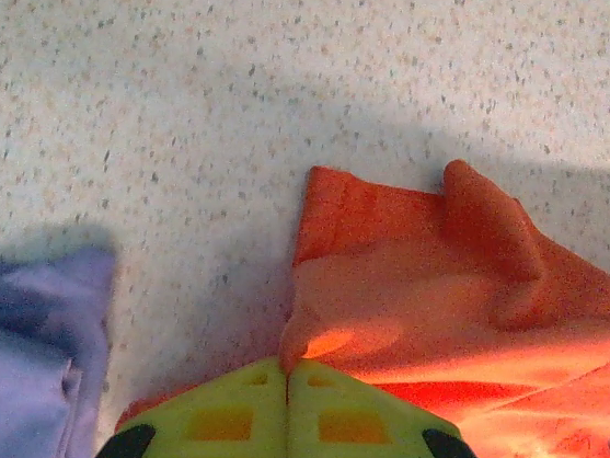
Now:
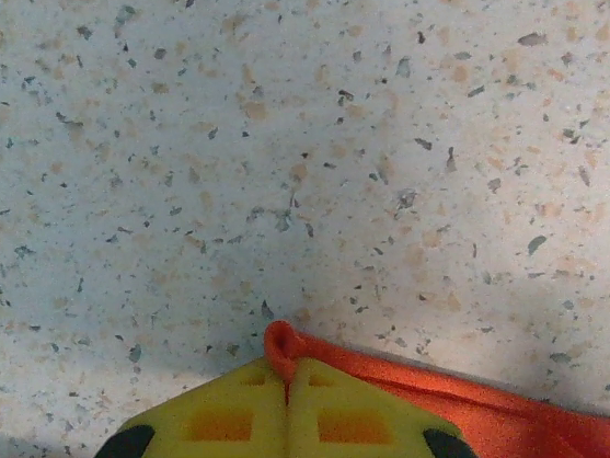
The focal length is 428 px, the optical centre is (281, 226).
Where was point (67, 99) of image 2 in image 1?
[279, 198]
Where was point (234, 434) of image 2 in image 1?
on the gripper
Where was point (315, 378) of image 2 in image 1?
on the gripper
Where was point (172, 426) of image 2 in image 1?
on the gripper
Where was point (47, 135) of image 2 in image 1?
[267, 211]
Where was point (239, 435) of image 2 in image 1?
on the gripper
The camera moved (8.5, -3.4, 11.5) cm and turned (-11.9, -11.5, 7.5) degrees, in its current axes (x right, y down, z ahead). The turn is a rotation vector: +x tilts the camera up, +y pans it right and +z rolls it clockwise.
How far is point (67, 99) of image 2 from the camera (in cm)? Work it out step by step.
Same point in image 1: (279, 198)
Lens distortion: small
Corrected for the turn = (279, 198) rotated by (11.9, 11.5, -7.5) degrees = (358, 99)
Disparity in x = 358 - 67 = 291 px
Pixels from centre = 358 - 281 = 77 px
Depth = (focal length * move right - pixels from centre * move ahead) / disparity = (428 * 8.5 - 77 * 11.5) / 291 = (3638 - 885.5) / 291 = 2752.5 / 291 = 9.5 cm
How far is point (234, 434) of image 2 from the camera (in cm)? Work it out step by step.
Same point in image 1: it moves with the camera, so can't triangulate
Estimated depth ~ 7.2 cm
